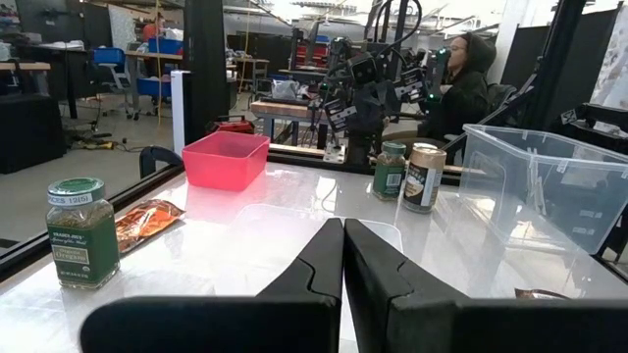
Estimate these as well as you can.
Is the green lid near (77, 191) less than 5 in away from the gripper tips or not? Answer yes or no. No.
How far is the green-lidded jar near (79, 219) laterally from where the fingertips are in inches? Left 9.2 in.
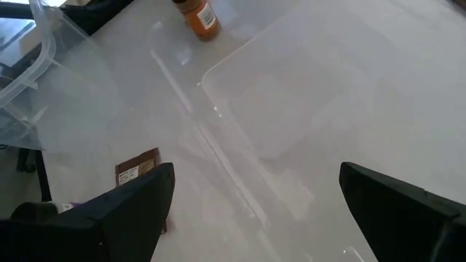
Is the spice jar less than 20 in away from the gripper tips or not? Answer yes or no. Yes.
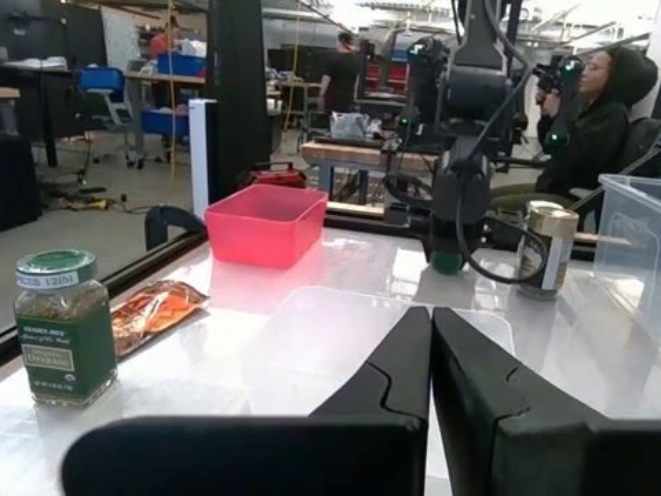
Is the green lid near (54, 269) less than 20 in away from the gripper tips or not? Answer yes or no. Yes.
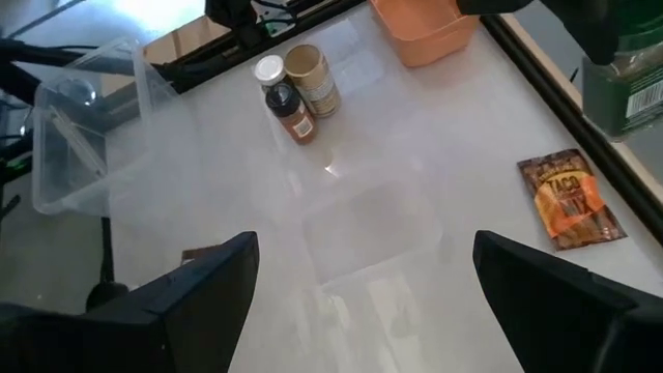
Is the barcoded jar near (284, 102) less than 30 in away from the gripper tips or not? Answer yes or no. Yes.
